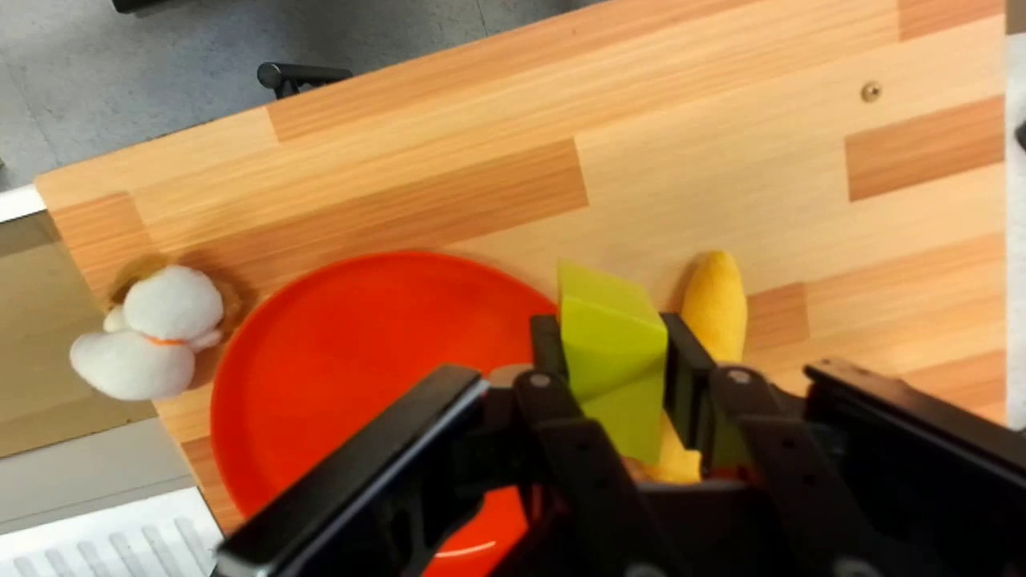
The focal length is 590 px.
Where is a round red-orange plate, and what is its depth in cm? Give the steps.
Position in the image: (393, 313)
Edge pixels: (212, 432), (501, 272)
Span in the image = sqrt((501 - 212)**2 + (432 - 272)**2) = 330 px
Real span ~ 15.2 cm
Depth = focal length * real span / span in the image = 590 * 15.2 / 330 = 27.2 cm
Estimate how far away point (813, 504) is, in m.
0.083
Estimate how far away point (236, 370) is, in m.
0.266
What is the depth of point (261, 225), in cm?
25.5
